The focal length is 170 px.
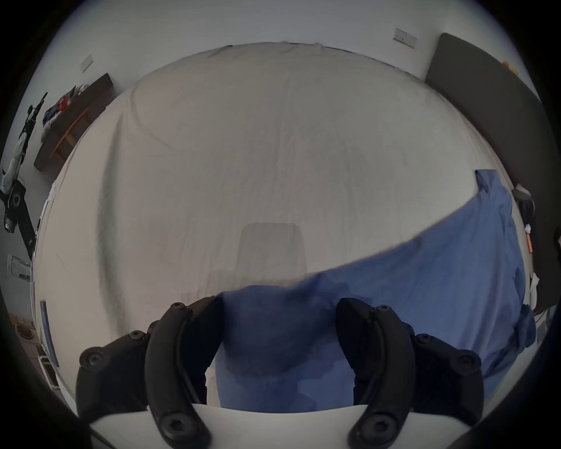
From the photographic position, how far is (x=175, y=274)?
0.104 meters

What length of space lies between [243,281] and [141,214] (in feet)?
0.399

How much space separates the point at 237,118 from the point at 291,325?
0.228 metres

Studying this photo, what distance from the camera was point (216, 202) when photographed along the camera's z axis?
129 mm

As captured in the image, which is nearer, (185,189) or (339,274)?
(339,274)

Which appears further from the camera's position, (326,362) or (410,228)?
(410,228)

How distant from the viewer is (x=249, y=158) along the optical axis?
0.149m

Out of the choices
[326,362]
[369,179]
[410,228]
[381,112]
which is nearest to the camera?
[326,362]

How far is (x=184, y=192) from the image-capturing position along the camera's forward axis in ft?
0.439

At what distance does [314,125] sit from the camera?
17.4 centimetres

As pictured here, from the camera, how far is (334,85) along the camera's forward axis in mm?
240

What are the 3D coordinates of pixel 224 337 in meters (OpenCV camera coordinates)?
(-0.040, 0.080, 0.096)

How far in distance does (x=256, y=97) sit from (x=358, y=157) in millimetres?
184

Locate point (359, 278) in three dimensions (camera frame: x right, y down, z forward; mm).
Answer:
(56, 38, 107)

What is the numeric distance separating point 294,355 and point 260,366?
1.00 inches

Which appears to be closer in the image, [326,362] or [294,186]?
[326,362]

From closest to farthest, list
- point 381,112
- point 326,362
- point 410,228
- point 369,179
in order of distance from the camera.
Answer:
point 326,362, point 410,228, point 369,179, point 381,112

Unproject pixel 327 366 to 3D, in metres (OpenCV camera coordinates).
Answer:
(0.034, 0.102, 0.088)

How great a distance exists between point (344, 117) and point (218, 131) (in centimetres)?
16.6

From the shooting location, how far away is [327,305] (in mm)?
103

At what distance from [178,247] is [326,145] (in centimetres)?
16.9

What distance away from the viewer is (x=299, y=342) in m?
0.092

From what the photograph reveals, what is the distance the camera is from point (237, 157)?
15.1cm
